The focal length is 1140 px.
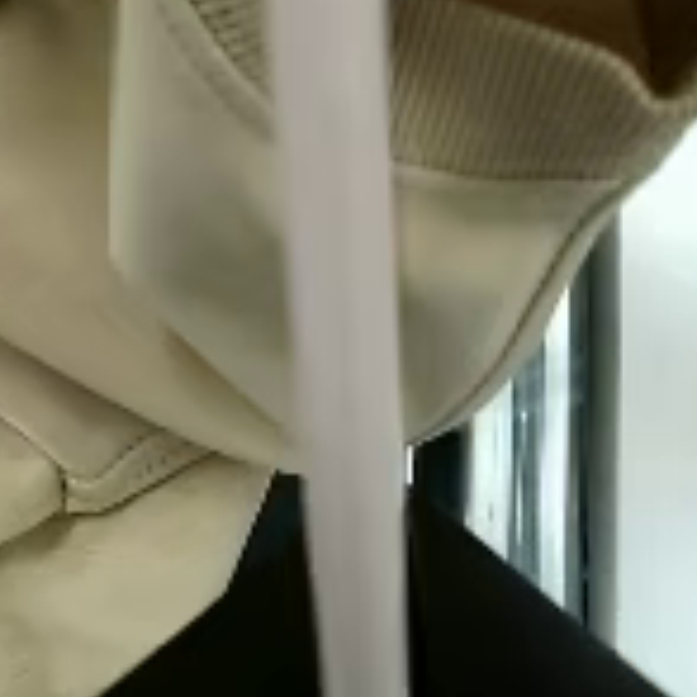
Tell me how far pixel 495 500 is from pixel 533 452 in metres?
0.017

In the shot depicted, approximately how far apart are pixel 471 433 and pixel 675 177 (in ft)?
0.321

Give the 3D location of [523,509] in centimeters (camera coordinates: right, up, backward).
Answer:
(4.6, -4.2, -29.7)

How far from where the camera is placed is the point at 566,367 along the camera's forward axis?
30.7 centimetres

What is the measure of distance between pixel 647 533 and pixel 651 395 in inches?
1.48

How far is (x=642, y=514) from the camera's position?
12.00 inches

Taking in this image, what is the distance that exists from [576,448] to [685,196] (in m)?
0.081

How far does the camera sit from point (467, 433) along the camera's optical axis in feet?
0.975

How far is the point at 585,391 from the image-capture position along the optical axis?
1.008 ft

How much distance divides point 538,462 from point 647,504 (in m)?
0.033

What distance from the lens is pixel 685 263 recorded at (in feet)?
1.054

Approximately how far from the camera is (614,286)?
31.5cm

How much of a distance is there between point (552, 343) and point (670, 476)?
1.92 inches

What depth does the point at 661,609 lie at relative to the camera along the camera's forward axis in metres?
0.301

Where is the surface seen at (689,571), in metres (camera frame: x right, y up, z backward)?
(0.092, -0.060, -0.305)

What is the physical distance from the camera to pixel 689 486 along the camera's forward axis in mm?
310

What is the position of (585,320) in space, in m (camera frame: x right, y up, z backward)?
(0.065, 0.008, -0.311)

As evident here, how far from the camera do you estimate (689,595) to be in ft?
0.997
